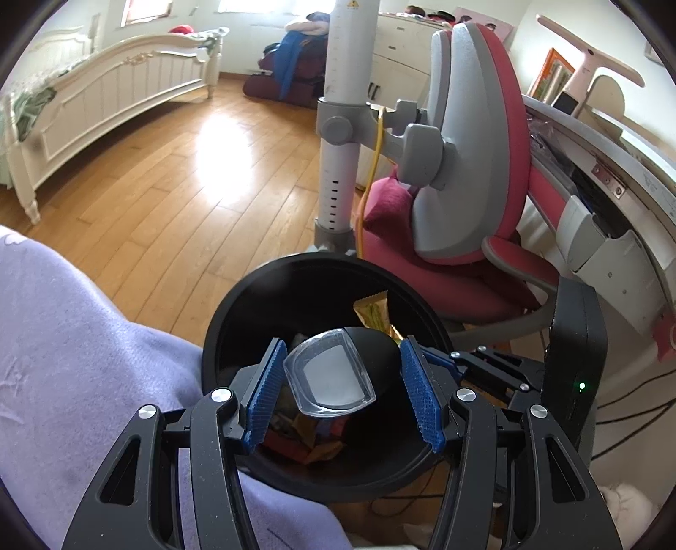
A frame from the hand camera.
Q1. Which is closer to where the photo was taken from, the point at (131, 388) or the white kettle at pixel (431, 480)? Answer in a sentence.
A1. No white kettle in view, so I can't say.

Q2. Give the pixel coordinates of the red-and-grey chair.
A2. (486, 169)

